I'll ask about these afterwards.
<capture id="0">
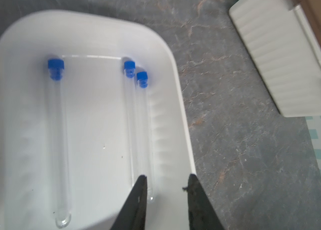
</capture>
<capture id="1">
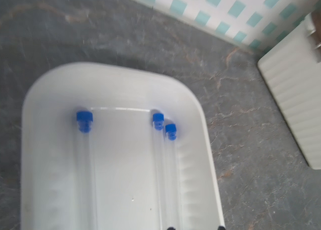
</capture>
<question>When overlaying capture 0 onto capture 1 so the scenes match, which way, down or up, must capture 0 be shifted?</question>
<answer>down</answer>
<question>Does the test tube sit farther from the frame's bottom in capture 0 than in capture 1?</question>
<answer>yes</answer>
